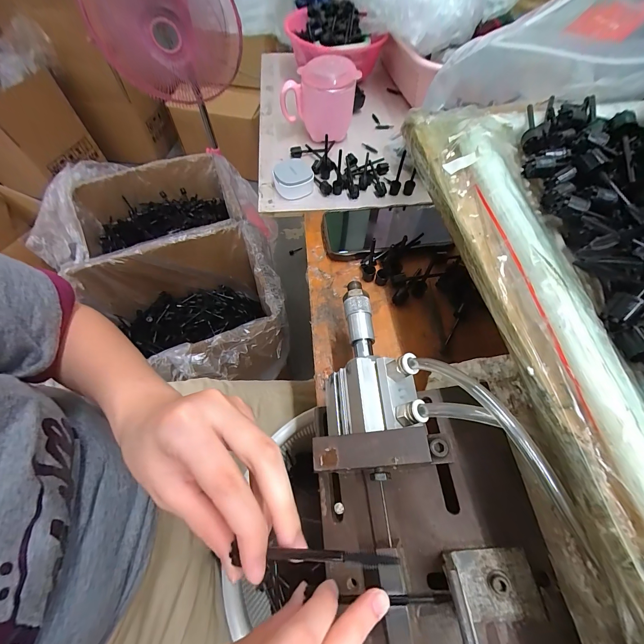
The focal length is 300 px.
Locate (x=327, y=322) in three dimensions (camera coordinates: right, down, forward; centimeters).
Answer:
(0.6, 0.1, 33.7)

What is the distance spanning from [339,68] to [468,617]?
56.9 centimetres

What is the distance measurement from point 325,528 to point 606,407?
19.8 cm

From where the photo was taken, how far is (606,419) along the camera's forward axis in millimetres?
138

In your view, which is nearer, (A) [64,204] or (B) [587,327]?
(B) [587,327]

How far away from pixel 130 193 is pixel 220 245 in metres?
0.400

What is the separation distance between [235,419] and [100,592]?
237 mm

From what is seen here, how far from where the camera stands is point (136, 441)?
0.173 meters

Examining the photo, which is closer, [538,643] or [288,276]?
[538,643]

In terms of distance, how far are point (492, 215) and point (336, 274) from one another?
0.610ft

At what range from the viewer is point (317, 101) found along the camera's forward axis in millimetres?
444

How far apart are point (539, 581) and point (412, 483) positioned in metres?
0.087

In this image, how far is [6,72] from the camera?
116.6cm

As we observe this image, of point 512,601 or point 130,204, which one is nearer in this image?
point 512,601

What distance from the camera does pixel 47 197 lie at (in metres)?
0.734

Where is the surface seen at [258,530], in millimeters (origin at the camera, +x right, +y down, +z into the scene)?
(-30, 99, 141)

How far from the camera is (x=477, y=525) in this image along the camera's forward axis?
0.204 m

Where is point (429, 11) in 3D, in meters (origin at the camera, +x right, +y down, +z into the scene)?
(0.156, -0.452, 0.433)

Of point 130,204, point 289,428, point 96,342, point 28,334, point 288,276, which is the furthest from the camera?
point 288,276

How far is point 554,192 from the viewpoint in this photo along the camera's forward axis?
20.5 cm

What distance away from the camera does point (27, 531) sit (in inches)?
7.39

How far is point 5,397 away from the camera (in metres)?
0.187

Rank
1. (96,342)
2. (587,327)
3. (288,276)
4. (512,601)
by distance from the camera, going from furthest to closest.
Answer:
1. (288,276)
2. (96,342)
3. (512,601)
4. (587,327)
